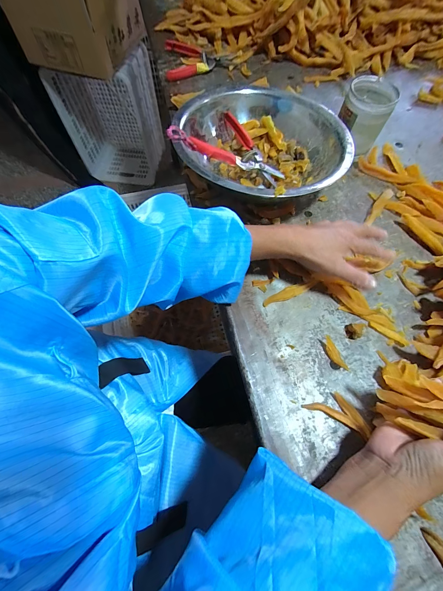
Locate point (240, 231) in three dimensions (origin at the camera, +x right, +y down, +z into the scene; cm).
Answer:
(2.1, -7.3, 29.7)

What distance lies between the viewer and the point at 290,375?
323mm

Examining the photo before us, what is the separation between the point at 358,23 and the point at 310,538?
1037 millimetres

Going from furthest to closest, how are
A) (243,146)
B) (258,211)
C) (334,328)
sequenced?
(243,146)
(258,211)
(334,328)

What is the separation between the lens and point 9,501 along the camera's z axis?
0.151 meters

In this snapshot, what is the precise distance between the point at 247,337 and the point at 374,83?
499 mm

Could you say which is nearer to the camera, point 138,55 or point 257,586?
point 257,586

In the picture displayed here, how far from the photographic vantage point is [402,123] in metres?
0.563

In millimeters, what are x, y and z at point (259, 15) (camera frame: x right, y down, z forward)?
(92, -672, 629)

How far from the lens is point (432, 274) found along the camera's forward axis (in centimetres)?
39.6

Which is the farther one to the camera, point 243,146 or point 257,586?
point 243,146

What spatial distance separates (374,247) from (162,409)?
41.5cm

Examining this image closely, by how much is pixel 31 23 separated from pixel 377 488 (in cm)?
141.4

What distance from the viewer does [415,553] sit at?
0.255 m

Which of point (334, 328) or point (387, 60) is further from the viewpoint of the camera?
point (387, 60)

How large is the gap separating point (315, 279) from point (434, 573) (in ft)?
1.054

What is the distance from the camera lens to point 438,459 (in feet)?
0.715

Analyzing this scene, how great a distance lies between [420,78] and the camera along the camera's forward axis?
2.054ft

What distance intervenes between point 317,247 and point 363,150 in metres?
0.333

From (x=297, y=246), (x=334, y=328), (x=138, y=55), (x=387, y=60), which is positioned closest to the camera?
(x=297, y=246)

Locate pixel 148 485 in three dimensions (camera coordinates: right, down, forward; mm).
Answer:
(-93, 239, 330)

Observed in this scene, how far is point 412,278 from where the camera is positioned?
391 mm

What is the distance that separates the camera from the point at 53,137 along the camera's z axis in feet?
4.124
